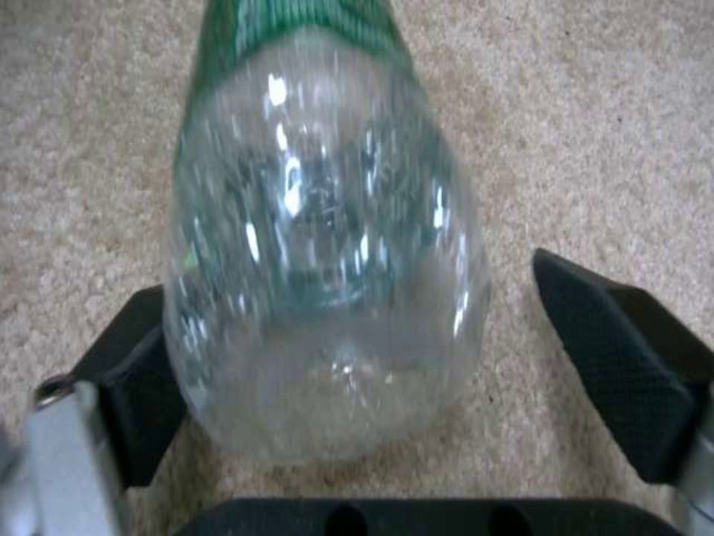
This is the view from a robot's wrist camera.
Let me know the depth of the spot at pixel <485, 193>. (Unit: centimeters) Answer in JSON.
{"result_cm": 15.2}
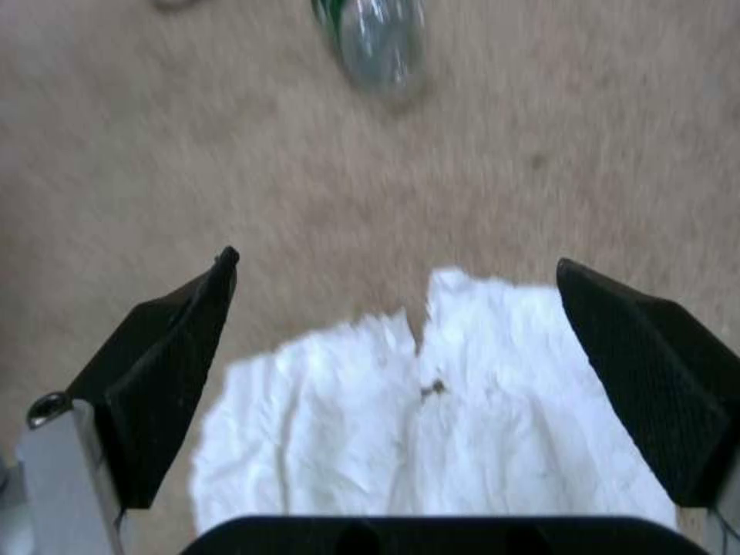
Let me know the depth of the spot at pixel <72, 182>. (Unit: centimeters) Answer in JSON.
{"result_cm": 19.7}
